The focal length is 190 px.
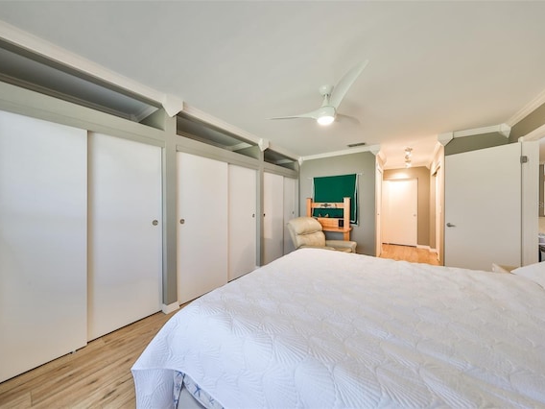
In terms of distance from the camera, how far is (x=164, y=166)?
2.05 metres

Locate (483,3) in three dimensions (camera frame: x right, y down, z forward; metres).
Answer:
(1.17, -1.13, 1.15)

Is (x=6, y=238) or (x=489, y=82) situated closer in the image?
(x=6, y=238)

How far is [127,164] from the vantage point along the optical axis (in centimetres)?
182

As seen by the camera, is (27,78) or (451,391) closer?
(451,391)

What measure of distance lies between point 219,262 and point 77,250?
150 centimetres

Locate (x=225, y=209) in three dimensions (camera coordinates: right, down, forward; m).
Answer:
(-0.70, 0.08, 2.76)

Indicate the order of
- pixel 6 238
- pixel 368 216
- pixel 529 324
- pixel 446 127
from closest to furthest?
pixel 529 324 < pixel 6 238 < pixel 446 127 < pixel 368 216

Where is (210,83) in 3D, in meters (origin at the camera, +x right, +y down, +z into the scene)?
(-0.59, -1.13, 1.79)

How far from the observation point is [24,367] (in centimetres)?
130

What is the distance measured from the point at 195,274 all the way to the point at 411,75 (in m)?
3.00

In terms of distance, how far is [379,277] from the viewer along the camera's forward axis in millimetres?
1477

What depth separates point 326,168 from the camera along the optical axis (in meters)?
4.23

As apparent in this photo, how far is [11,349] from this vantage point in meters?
1.25

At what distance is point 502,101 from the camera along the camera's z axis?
2193 millimetres

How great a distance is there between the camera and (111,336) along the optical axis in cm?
168

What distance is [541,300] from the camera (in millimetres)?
1141

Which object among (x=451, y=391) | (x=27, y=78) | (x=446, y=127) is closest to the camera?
(x=451, y=391)

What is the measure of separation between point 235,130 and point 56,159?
1942 mm

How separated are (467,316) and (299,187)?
12.0 feet

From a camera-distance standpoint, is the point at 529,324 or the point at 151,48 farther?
the point at 151,48

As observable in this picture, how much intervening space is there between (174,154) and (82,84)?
3.08 feet

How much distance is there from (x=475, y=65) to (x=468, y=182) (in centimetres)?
176
